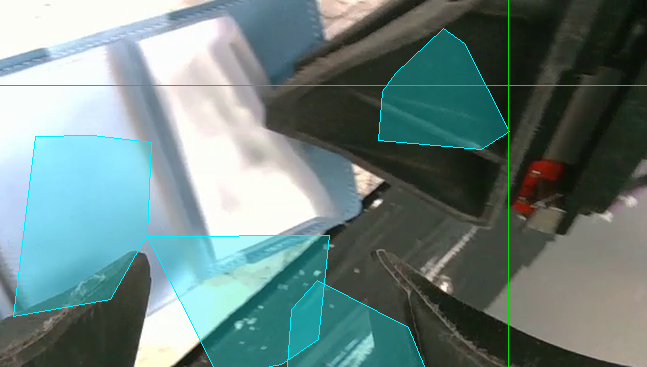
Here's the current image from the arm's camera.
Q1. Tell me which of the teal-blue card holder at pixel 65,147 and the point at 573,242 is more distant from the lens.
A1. The point at 573,242.

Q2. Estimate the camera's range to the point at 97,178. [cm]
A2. The camera is 17.3 centimeters from the point at 97,178.

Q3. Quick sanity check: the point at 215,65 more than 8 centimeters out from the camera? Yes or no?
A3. yes

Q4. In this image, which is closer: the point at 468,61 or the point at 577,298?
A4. the point at 468,61

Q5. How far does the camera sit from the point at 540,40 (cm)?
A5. About 12.3 centimeters.

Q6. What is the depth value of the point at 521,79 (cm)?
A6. It's 13.1 centimeters away.

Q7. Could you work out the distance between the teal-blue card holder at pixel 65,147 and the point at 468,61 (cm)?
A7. Estimated: 13.1 centimeters.

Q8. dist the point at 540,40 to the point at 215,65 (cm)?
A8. Estimated: 11.6 centimeters.

